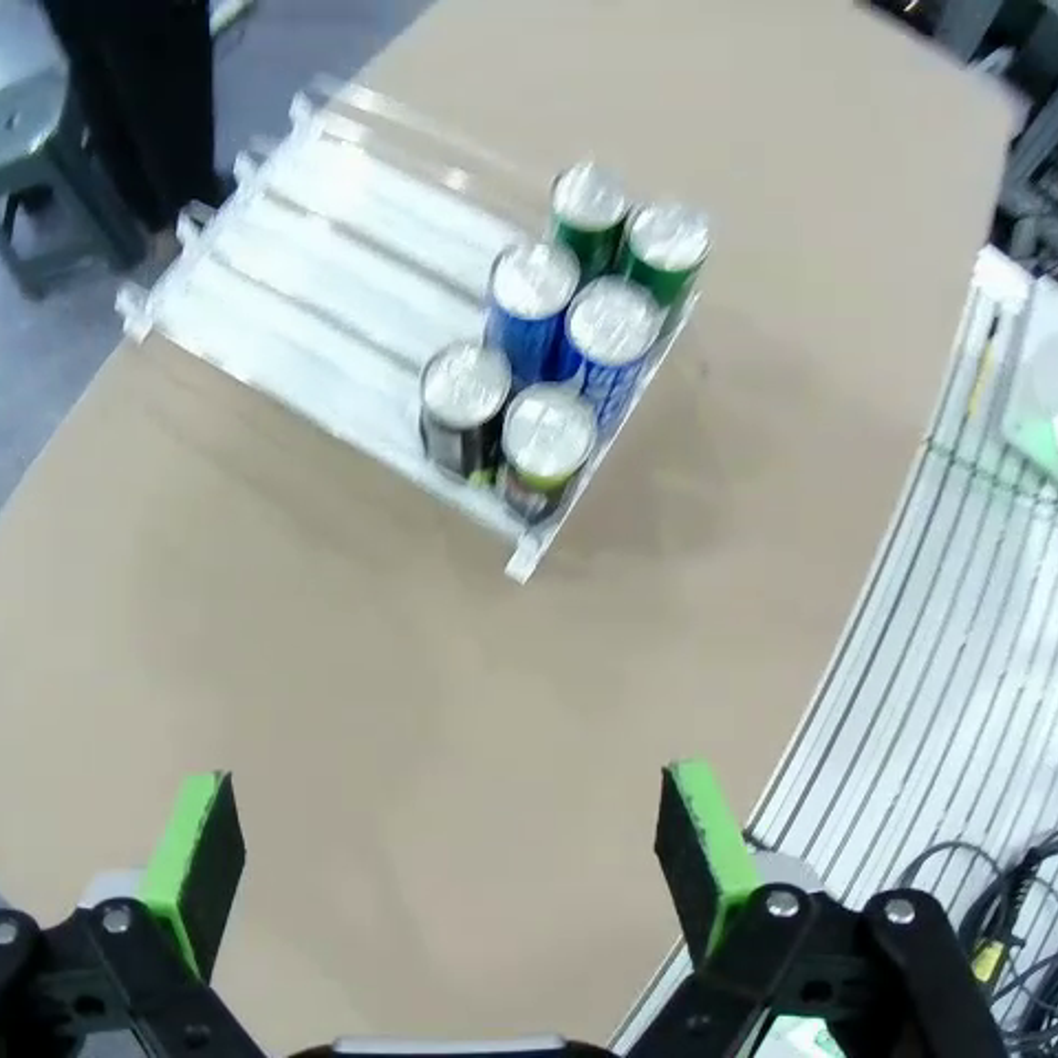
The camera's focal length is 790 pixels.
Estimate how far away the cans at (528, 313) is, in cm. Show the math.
True span: about 4.4 cm
Edges: (487, 302), (562, 322)
Span in the image = sqrt((562 - 487)^2 + (322 - 302)^2) = 78 px
Depth = focal length * true span / span in the image = 790 * 4.4 / 78 = 44.6 cm
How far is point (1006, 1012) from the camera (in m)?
0.549
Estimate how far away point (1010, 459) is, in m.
0.699
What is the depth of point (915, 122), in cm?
64.1
